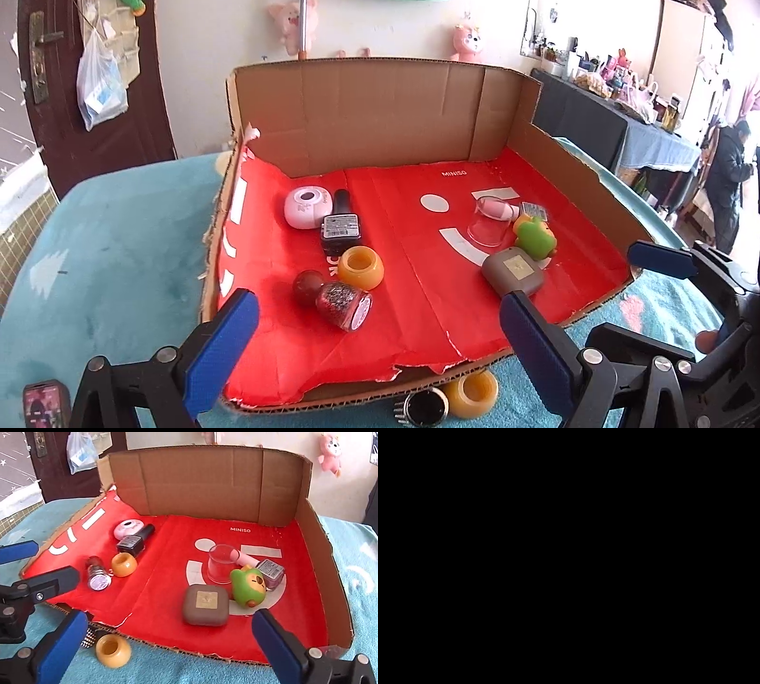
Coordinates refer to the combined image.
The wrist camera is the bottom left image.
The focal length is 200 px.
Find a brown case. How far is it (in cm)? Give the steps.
Pixel: (205, 605)
Endpoints: (183, 604), (228, 606)
Apparent size = sqrt((228 - 183)^2 + (606 - 604)^2) = 45 px
True size ≈ 4.7 cm
Depth = focal length * true size / apparent size = 200 * 4.7 / 45 = 20.9 cm
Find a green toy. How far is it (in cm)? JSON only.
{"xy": [248, 589], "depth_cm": 19.2}
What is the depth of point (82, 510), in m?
0.31
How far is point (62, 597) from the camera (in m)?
0.24
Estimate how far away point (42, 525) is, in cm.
45.0
